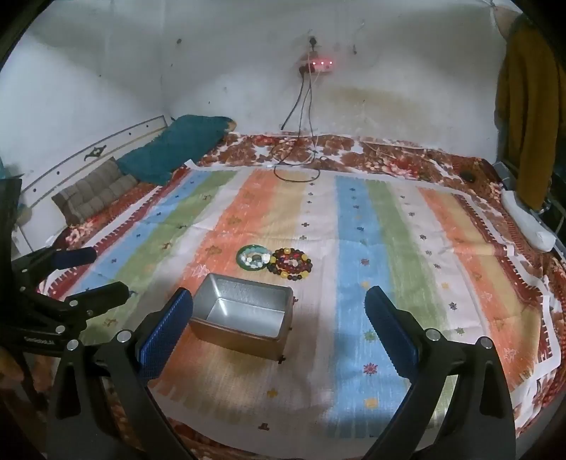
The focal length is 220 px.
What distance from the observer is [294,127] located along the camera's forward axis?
107.6cm

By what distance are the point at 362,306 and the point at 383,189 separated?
0.510 metres

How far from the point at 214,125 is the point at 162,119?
16.28 inches

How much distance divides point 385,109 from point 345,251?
2.885 ft

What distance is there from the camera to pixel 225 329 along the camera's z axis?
0.258m

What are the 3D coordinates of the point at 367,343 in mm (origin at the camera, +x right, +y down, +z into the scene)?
(133, 174, 290)

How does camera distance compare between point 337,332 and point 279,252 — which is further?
point 279,252

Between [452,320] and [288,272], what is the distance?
34.6 centimetres

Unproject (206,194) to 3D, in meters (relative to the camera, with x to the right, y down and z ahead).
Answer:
(-0.256, -0.124, 0.696)

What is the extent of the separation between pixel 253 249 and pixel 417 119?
3.491ft

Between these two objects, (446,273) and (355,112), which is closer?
(446,273)

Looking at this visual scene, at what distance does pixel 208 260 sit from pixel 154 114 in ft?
3.865

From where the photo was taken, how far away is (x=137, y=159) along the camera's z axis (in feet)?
2.655

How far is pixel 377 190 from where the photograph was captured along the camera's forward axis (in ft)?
2.317

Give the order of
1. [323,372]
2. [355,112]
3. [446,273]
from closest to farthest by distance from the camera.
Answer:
1. [323,372]
2. [446,273]
3. [355,112]

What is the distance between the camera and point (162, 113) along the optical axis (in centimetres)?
110.3

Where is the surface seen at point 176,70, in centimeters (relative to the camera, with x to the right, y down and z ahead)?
(-66.6, -101.4, 96.3)

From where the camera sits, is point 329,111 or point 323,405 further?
point 329,111

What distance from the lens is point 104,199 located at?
654 mm

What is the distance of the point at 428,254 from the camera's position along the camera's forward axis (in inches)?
17.46

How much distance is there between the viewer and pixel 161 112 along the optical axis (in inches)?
42.91

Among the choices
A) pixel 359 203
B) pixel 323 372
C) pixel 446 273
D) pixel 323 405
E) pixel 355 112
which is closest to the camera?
pixel 323 405

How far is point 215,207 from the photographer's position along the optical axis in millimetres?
621
